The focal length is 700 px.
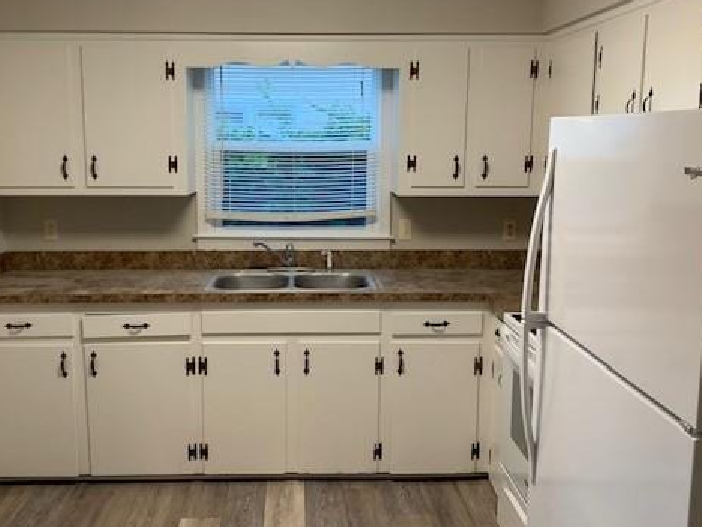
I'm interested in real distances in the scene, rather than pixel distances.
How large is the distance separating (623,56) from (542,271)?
45.1 inches

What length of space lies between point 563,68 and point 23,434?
295 centimetres

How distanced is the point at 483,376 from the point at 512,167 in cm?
102

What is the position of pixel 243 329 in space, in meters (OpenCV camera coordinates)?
(-0.48, 0.30, 3.15)

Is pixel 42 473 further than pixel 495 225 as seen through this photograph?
No

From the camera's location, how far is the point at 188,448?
3.21m

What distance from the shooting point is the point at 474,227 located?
382 centimetres

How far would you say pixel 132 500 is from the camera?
3.08 meters

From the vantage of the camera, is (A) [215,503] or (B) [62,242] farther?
(B) [62,242]

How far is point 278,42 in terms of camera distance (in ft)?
10.9

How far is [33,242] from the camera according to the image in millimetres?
3631

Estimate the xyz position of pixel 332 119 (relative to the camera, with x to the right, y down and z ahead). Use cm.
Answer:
(-10, -77, 372)

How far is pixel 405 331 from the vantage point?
10.5 ft

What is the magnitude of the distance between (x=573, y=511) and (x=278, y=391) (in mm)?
1730

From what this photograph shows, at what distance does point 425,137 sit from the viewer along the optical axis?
3.43m

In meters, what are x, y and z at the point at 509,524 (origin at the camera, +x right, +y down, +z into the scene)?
(0.60, 1.00, 2.77)

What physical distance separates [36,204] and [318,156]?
59.6 inches

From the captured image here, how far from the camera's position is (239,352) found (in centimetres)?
316

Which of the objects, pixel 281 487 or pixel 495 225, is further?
pixel 495 225

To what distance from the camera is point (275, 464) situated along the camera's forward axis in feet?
10.7

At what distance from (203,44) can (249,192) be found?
2.72 feet
